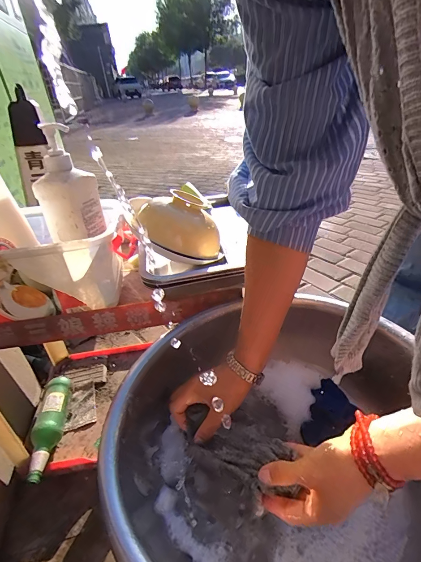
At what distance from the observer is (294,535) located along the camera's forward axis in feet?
1.126

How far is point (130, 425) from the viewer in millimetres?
384

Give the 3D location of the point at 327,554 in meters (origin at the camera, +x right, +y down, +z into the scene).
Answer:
(0.120, 0.282, 0.325)

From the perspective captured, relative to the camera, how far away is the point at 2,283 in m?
0.467

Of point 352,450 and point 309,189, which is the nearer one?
point 352,450

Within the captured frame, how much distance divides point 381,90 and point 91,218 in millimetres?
501

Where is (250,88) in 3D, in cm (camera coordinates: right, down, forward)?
(3.7, -17.9, 29.3)

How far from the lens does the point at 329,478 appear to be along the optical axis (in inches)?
10.41

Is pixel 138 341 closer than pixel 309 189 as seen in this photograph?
No

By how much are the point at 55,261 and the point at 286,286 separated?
32.5 cm

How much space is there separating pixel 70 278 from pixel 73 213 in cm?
11.5

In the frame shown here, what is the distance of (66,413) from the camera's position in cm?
83.2

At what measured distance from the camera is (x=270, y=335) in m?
0.397

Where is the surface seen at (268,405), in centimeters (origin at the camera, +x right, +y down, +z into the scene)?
(8.7, 18.8, 47.5)

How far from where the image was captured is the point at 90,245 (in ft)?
1.513

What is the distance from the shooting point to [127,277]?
25.70 inches

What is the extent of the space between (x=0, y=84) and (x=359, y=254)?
1.934 m

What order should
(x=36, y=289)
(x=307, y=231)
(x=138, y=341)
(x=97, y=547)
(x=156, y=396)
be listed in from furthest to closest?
(x=138, y=341), (x=97, y=547), (x=36, y=289), (x=156, y=396), (x=307, y=231)

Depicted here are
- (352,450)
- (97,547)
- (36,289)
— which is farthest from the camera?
(97,547)

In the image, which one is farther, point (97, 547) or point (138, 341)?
point (138, 341)

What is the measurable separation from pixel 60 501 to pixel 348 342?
2.486 ft

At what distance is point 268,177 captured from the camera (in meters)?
0.301

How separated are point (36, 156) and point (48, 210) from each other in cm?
65.8
